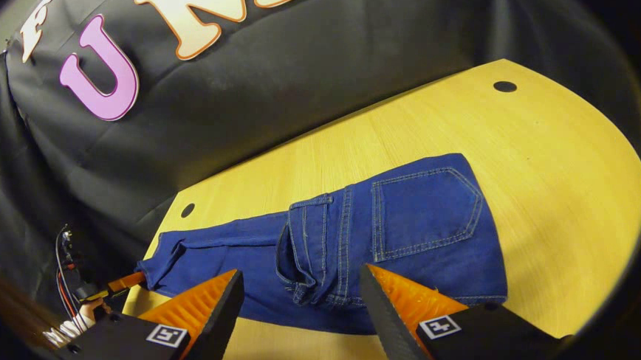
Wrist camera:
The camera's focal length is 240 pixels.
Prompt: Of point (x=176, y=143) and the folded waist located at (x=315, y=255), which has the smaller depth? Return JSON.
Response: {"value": "folded waist located at (x=315, y=255)"}

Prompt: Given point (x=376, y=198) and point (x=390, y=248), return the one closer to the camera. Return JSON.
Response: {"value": "point (x=390, y=248)"}

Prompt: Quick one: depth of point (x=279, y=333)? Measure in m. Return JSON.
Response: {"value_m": 0.244}

